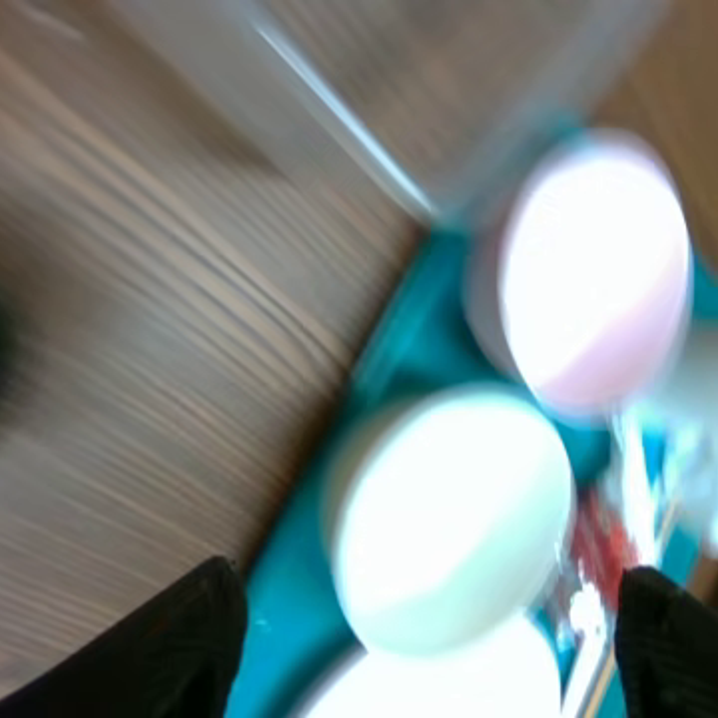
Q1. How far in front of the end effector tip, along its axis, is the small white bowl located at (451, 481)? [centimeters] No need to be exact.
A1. About 18cm.

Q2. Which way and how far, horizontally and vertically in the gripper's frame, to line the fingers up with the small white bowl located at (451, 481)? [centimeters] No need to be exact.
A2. It's 1cm to the right and 11cm down in the gripper's frame.

